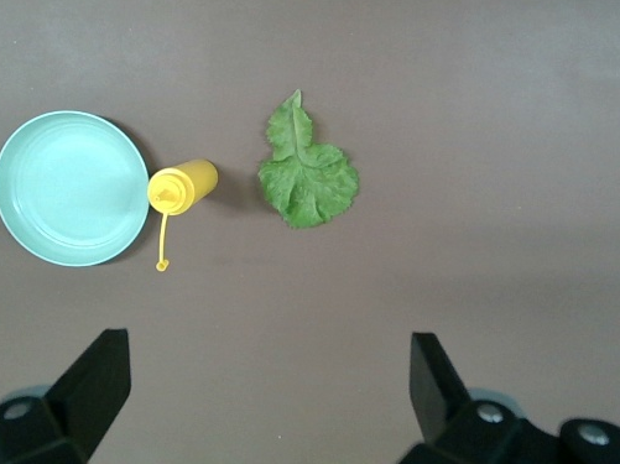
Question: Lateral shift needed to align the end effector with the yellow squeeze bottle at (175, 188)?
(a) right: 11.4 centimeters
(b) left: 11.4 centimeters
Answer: b

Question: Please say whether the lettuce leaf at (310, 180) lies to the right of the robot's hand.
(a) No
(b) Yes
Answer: b

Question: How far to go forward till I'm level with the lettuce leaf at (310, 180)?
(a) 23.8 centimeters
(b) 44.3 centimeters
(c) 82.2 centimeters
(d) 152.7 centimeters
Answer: b

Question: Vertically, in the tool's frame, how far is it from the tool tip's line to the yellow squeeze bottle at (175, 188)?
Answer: up: 0.6 centimeters

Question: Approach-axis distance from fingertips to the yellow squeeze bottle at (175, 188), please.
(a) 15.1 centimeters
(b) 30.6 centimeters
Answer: b

